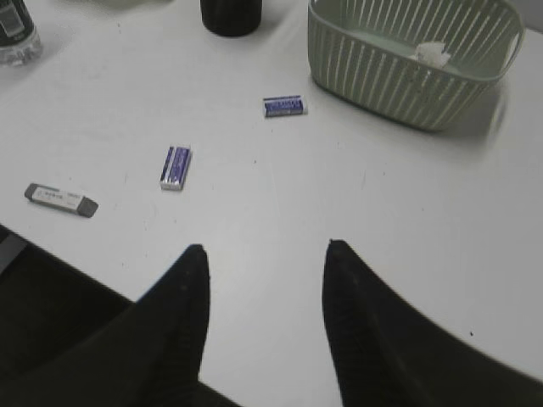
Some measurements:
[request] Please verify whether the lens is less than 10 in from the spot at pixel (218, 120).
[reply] No
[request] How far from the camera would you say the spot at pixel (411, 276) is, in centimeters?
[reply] That's 36.3 cm.
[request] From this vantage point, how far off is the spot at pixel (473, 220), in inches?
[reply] The spot at pixel (473, 220) sits about 15.7 in away.
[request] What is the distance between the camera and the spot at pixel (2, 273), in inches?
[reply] About 39.5 in from the camera.
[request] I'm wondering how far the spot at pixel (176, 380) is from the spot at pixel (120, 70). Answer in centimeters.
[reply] Around 45.6 cm.
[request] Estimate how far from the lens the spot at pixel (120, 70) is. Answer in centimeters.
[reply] The depth is 47.5 cm.
